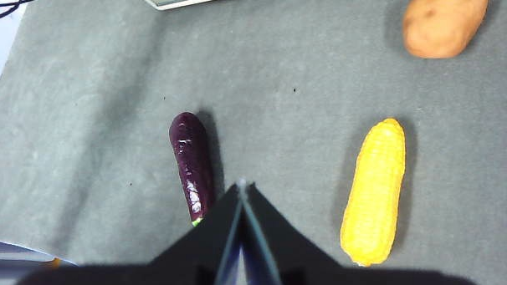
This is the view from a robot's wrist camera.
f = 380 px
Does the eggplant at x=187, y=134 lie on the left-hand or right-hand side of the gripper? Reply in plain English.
Left.
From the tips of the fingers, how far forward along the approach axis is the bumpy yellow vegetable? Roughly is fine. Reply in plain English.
Something like 15 cm.
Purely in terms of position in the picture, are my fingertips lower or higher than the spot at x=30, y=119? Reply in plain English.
The fingertips are lower in the picture.
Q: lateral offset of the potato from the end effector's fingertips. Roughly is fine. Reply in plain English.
Probably 17 cm right.
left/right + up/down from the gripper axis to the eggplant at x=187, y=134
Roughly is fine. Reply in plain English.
You'd move 7 cm left and 11 cm down.
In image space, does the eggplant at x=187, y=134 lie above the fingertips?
Yes.
